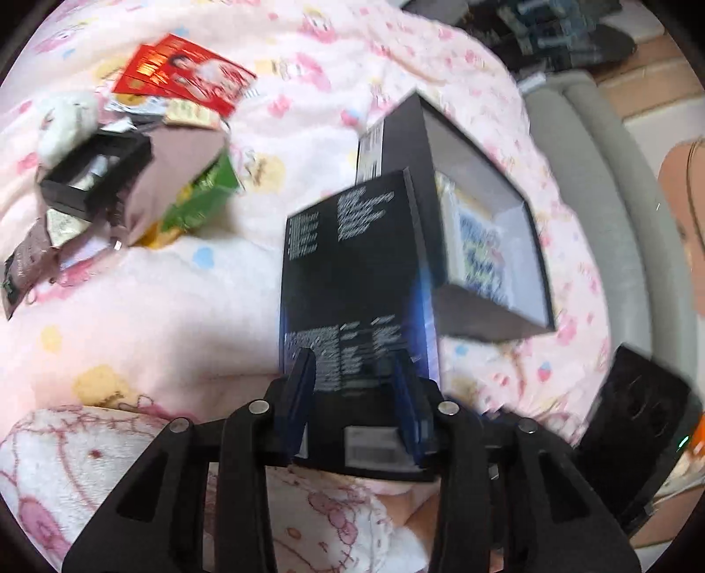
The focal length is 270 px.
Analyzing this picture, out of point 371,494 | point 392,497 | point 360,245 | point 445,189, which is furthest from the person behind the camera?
point 445,189

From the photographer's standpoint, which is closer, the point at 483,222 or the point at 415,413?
the point at 415,413

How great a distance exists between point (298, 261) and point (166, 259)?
89 millimetres

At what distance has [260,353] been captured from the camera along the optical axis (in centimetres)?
16.4

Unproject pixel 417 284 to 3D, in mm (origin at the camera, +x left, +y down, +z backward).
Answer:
(-30, -1, -119)

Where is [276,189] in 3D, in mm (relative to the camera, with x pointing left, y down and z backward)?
(63, -84, -216)

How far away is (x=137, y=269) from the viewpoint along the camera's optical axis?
0.431ft

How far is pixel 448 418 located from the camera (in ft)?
0.234

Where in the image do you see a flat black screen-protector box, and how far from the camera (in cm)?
(353, 265), 14.0 cm

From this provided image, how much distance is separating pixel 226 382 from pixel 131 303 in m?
0.076

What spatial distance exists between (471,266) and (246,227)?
26.6cm

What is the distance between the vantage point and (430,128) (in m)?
0.286

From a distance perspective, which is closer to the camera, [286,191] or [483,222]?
[286,191]

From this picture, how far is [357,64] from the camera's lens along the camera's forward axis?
33.8 cm

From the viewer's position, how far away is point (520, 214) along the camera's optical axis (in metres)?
0.399

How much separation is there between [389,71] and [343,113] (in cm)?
23.7

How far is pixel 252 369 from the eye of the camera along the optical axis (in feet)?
0.527

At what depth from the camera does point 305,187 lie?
0.235 meters
